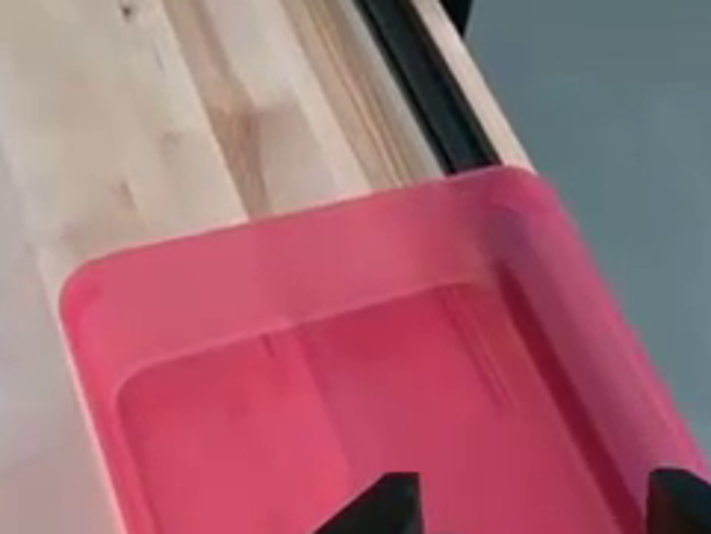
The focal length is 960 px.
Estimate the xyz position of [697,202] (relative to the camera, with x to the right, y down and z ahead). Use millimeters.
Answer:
(595, -113, 1631)

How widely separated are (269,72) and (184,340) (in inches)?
6.17

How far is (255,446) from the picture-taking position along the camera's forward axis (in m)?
0.372

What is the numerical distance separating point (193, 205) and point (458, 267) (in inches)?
4.69

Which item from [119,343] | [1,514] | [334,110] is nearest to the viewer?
[1,514]

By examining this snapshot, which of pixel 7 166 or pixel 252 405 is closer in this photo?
pixel 252 405

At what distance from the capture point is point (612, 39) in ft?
6.031

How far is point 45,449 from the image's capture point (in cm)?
36.1

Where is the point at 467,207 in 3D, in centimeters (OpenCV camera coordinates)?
(4.7, -2.4, 39.7)

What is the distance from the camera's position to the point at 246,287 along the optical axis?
38.3 cm

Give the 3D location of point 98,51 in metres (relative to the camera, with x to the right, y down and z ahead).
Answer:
(-0.119, -0.100, 0.474)

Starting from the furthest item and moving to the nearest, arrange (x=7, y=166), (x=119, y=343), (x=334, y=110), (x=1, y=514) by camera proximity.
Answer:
1. (x=334, y=110)
2. (x=7, y=166)
3. (x=119, y=343)
4. (x=1, y=514)

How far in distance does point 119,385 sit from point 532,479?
16.7 cm

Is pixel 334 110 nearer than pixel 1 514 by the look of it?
No

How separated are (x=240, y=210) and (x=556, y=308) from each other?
14.5 cm

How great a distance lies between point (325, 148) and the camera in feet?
1.506

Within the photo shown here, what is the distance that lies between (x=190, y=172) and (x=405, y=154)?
0.329ft

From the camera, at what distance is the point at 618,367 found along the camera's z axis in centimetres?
36.3

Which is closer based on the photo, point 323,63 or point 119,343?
point 119,343

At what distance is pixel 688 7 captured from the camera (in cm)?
193.0

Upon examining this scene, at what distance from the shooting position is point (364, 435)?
1.243 feet

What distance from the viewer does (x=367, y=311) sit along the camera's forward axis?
410mm

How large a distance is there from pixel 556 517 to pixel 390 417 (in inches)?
3.04
